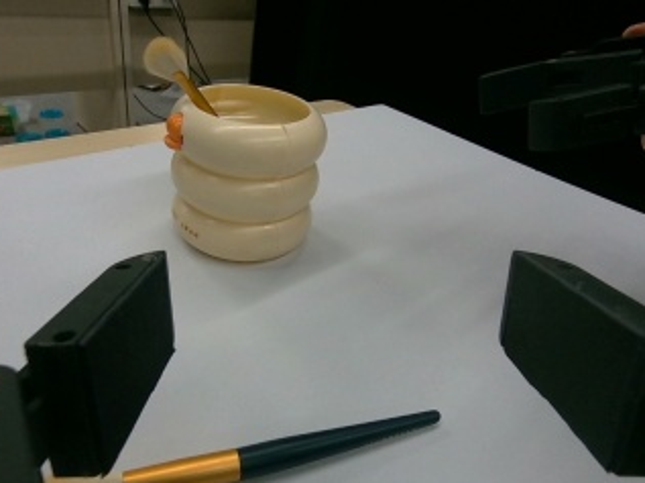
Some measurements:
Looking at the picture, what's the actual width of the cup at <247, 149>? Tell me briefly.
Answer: Roughly 9 cm.
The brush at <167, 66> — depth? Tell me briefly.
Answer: The brush at <167, 66> sits about 26 cm away.
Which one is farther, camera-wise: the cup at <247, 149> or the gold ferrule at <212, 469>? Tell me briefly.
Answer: That would be the cup.
